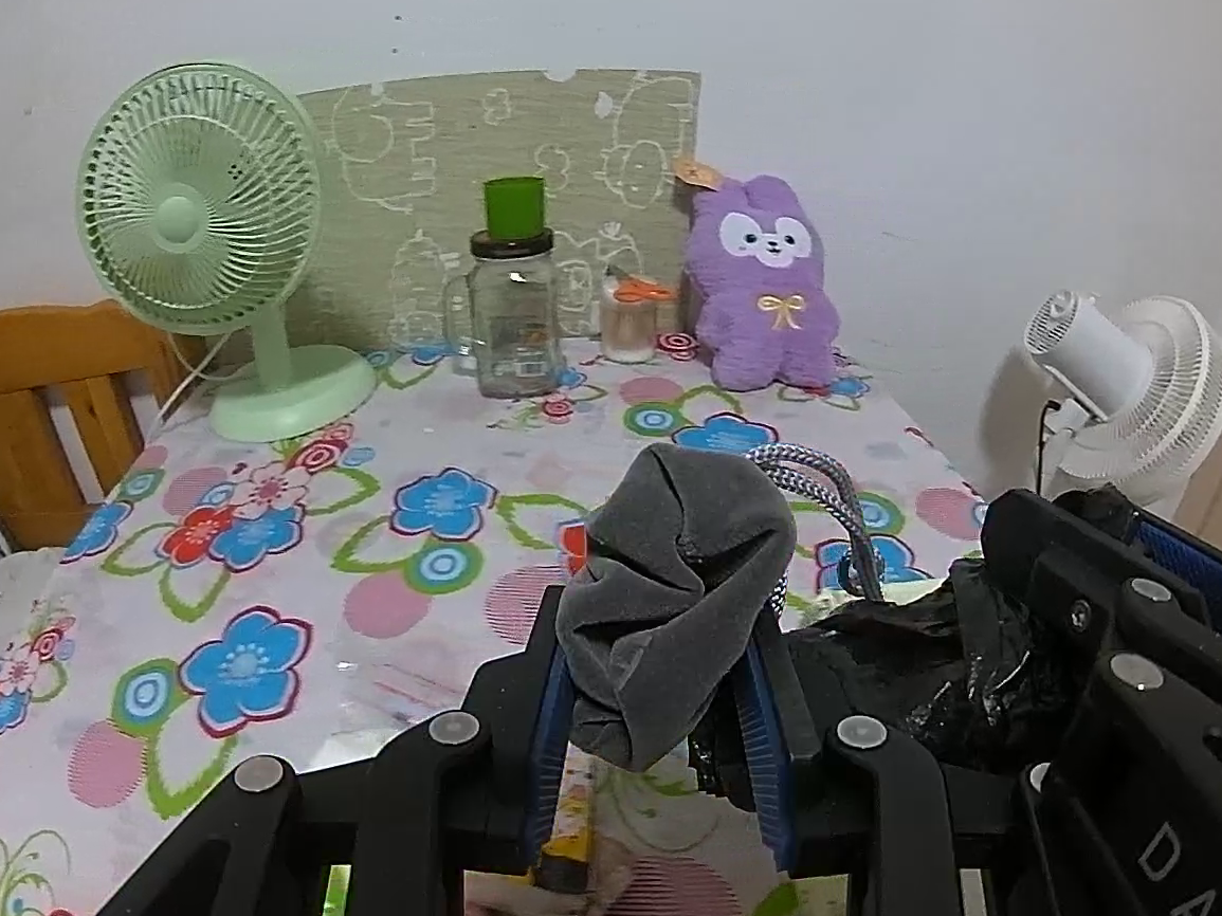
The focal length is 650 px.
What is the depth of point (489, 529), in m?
0.406
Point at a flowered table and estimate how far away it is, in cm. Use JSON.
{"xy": [274, 546], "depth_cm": 37.9}
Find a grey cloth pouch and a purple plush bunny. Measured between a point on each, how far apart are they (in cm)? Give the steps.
Grey cloth pouch: pixel (676, 599), depth ≈ 10.1 cm
Purple plush bunny: pixel (766, 287), depth ≈ 56.5 cm
Difference across the image ≈ 18.9 cm
Depth difference = 56.5 - 10.1 = 46.4 cm
Straight-line distance = √(difference across the image² + depth difference²) = √(18.9² + 46.4²) = 50.1 cm
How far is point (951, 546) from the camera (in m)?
0.396
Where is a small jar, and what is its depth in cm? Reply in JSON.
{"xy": [628, 318], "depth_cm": 60.6}
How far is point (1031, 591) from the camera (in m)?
0.105
